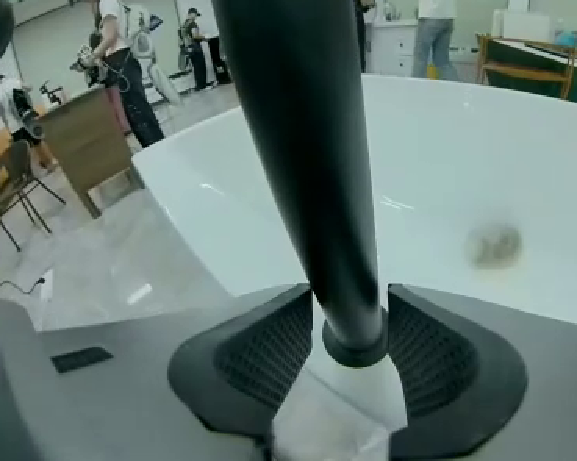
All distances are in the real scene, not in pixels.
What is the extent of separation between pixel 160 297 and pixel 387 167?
0.987 meters

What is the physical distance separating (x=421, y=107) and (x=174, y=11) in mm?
5367

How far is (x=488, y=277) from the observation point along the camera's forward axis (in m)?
0.475

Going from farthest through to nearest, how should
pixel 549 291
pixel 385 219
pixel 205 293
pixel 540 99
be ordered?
pixel 205 293 → pixel 385 219 → pixel 549 291 → pixel 540 99

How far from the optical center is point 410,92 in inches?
20.97

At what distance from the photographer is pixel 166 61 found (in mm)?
3866

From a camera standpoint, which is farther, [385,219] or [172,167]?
[385,219]

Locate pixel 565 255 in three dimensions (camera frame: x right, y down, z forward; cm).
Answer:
(68.7, 12.2, 36.3)

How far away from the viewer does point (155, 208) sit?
4.621 feet

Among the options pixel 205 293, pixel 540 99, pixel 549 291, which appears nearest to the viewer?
pixel 540 99

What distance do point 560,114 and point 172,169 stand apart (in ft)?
2.811

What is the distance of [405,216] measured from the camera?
714 mm

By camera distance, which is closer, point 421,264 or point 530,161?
point 530,161

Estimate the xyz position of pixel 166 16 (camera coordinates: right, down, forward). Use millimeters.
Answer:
(-2643, -3771, 3311)

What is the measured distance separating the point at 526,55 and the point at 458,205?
62.76 inches

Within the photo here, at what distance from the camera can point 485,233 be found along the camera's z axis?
1.673 feet

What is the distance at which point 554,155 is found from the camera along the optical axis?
0.316 m

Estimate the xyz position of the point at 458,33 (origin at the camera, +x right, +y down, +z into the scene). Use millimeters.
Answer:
(1729, -2048, 1485)

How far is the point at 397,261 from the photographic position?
648mm

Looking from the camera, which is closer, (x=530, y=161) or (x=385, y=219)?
(x=530, y=161)

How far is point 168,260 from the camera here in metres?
1.086

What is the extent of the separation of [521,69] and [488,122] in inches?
49.49

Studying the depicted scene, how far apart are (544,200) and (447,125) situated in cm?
33.8
